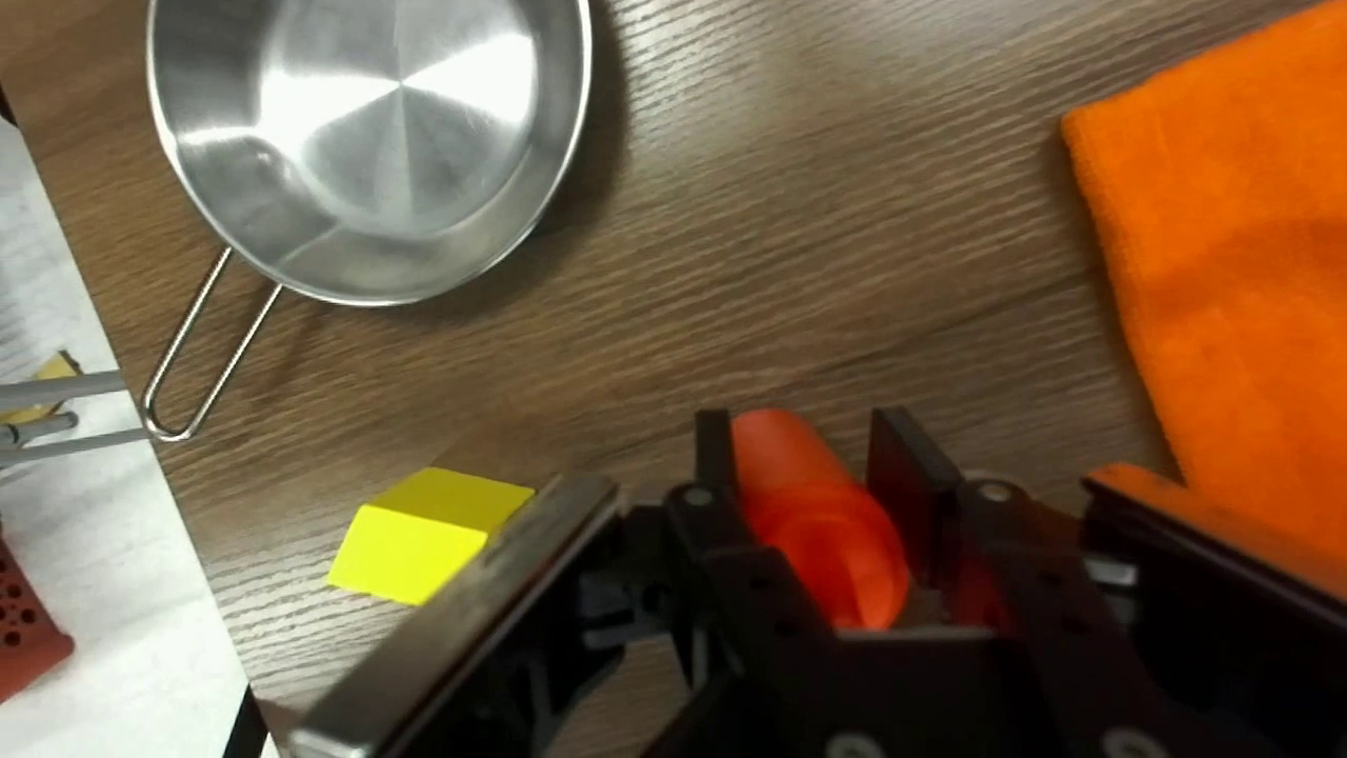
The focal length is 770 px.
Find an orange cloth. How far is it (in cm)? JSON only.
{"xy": [1241, 262], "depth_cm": 20.3}
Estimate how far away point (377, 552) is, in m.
0.228
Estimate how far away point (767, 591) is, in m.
0.094
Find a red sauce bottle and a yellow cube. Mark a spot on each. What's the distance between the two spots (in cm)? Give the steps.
Red sauce bottle: at (820, 515), depth ~ 13.6 cm
Yellow cube: at (425, 535), depth ~ 22.3 cm
Difference across the image ~ 10.0 cm
Depth difference = 22.3 - 13.6 = 8.7 cm
Straight-line distance = sqrt(difference across the image**2 + depth difference**2) = sqrt(10.0**2 + 8.7**2) = 13.3 cm
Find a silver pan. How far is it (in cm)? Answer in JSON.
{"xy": [369, 146], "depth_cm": 24.7}
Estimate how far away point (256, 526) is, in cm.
28.1
